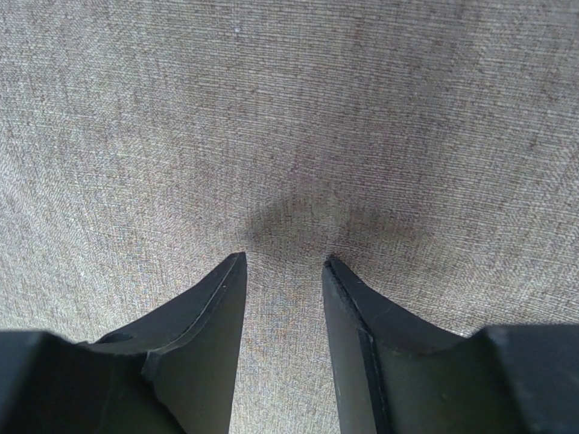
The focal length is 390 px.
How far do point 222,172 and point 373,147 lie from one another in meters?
0.055

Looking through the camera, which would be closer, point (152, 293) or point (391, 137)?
point (391, 137)

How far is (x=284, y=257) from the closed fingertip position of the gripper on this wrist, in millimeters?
6

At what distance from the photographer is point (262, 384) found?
20.3cm

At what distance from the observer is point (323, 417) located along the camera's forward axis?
20.3 centimetres

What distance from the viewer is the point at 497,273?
135mm

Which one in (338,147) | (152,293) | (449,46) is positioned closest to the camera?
(449,46)

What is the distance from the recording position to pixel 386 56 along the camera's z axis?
11.0 cm

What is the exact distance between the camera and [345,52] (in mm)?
113

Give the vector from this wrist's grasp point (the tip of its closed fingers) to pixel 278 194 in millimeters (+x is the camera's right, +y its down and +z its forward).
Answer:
(-2, -25, -8)

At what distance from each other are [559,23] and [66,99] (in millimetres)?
160

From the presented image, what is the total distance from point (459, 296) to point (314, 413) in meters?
0.107

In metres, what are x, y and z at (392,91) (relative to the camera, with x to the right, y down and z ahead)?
(0.030, -0.037, 0.115)

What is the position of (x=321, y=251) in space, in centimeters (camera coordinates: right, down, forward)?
(1.2, 1.3, 15.0)

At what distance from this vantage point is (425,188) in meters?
0.127

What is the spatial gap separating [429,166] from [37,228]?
0.179 m

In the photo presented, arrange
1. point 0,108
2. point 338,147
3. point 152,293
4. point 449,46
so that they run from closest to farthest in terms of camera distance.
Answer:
point 449,46 → point 338,147 → point 0,108 → point 152,293

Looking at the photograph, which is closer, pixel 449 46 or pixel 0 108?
pixel 449 46

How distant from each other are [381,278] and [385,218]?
26 mm

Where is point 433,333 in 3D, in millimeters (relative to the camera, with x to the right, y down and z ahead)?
(28, 22, 74)

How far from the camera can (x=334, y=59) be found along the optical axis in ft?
0.376

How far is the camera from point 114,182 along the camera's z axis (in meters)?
0.159

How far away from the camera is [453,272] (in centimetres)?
14.0

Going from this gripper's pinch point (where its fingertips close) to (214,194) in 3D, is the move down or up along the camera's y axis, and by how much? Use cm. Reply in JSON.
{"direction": "up", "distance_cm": 2.5}

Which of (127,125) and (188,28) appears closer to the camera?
(188,28)

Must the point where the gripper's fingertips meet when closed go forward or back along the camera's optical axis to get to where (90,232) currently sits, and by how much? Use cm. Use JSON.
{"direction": "forward", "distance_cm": 2.8}

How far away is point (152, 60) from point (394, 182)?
3.55 inches
